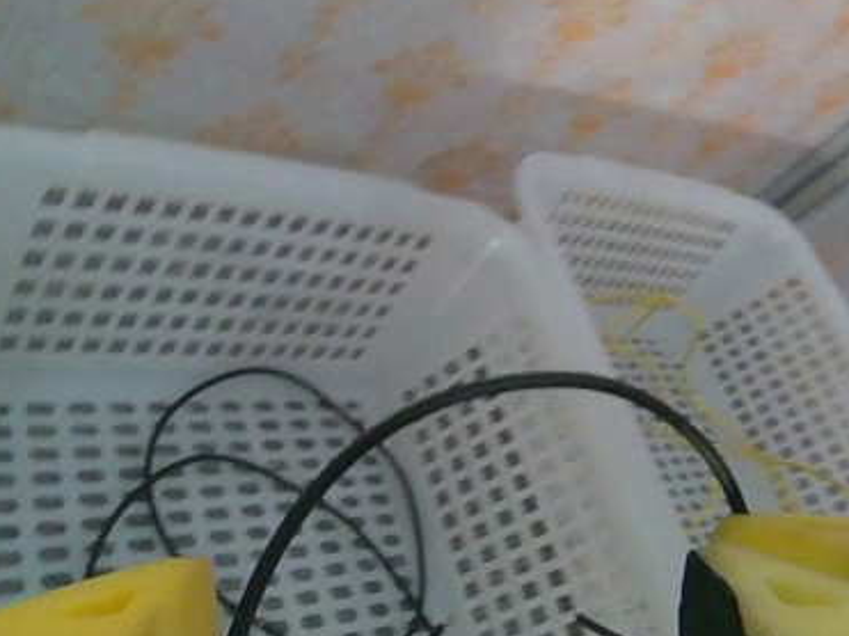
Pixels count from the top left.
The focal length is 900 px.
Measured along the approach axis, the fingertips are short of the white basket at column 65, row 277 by 22 cm.
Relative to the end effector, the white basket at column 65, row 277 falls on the left.
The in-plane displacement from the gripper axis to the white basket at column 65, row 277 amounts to 14 cm left and 7 cm down.
